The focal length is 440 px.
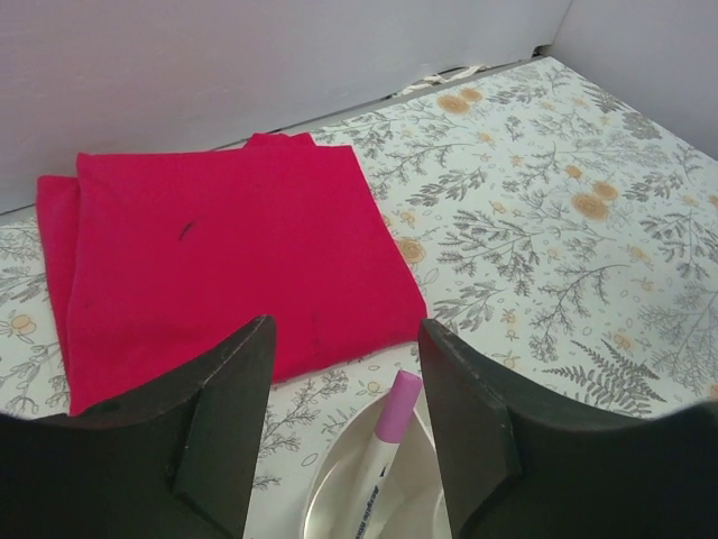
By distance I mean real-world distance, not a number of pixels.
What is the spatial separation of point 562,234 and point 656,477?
1.399 ft

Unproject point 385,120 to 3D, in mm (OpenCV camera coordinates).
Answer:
(40, -172, 495)

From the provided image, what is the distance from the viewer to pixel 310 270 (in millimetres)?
329

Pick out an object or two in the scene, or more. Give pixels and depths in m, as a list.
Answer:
- white dish (325,500): 0.181 m
- pink-capped pen (385,444): 0.186 m

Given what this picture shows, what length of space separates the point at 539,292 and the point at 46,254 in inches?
15.18

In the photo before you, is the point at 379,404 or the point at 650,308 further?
the point at 650,308

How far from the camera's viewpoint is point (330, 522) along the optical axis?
0.18m

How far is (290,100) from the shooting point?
46.7 centimetres

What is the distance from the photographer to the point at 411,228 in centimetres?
39.7

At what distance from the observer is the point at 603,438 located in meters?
0.04

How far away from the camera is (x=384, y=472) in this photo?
18.3 cm

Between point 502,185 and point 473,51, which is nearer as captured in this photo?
point 502,185

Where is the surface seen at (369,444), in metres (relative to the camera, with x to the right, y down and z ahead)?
(0.008, 0.074, 0.190)

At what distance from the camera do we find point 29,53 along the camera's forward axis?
0.30m

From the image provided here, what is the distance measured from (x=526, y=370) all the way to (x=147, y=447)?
1.037ft

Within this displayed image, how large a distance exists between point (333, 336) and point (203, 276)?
101 millimetres

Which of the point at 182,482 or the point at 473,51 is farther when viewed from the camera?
the point at 473,51

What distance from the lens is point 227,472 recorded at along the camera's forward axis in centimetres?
9.5
